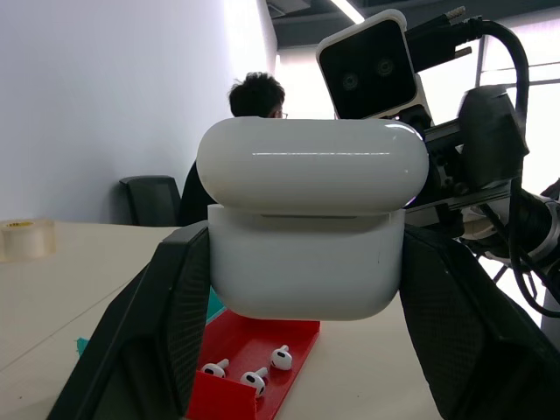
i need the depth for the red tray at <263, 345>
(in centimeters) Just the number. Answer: 33.8
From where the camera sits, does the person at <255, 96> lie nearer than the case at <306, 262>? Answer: no
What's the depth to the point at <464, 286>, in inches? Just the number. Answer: 2.5
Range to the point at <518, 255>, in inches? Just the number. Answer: 9.1
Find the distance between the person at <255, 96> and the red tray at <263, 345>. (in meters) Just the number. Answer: 0.879
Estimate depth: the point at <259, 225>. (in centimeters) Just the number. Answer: 8.6
